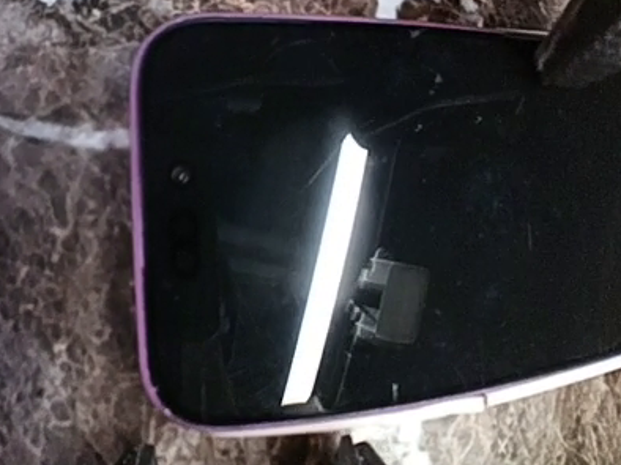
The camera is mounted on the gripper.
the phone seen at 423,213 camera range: 97 millimetres
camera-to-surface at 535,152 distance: 104 millimetres
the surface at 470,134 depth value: 101 millimetres
